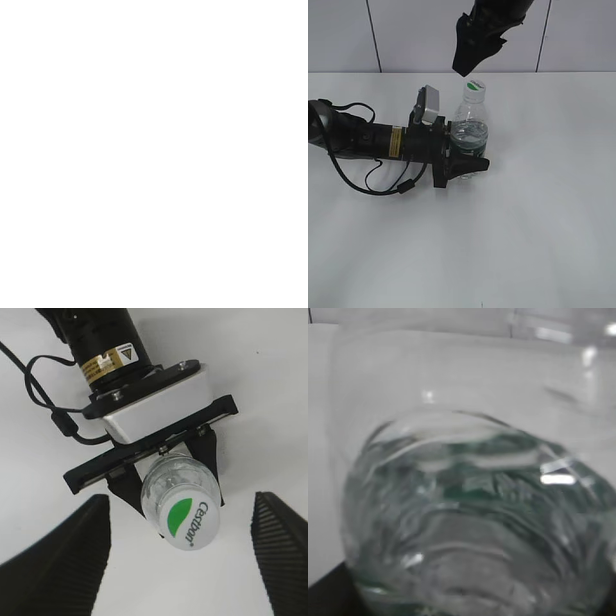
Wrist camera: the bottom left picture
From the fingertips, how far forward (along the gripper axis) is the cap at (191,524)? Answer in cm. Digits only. 2.5
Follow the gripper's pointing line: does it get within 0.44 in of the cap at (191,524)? Nope
